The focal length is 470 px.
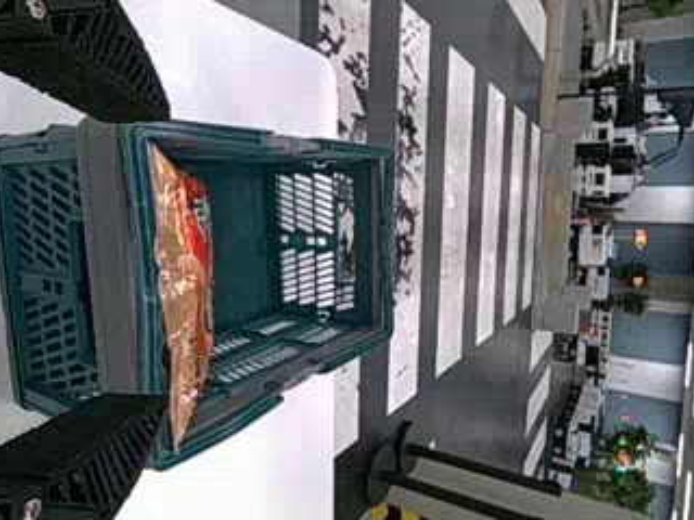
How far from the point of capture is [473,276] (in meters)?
3.870

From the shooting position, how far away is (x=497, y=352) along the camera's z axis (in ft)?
15.730

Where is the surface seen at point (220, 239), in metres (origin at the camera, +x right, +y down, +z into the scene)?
(-0.136, -0.022, 0.505)

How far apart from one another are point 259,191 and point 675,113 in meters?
6.391

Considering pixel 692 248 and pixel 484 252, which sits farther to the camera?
pixel 692 248

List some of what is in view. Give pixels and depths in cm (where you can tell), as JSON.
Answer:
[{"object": "snack bag", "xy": [183, 287], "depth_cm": 27.3}, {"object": "crate", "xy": [113, 250]}]

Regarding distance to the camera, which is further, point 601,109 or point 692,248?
point 692,248

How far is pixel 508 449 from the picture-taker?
5.664 metres

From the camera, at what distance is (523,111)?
16.401 ft

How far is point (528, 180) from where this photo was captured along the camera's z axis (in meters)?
5.479

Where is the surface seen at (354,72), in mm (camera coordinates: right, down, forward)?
(34, -844, 2104)

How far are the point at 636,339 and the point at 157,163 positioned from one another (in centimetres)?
1532.4

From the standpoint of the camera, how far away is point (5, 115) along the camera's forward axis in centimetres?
34.5

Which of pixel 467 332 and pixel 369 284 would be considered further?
pixel 467 332

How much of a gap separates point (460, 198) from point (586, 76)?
424.9 cm

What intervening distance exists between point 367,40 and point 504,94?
2536 millimetres

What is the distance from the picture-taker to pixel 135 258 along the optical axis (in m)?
0.254

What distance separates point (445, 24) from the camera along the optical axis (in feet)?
9.790
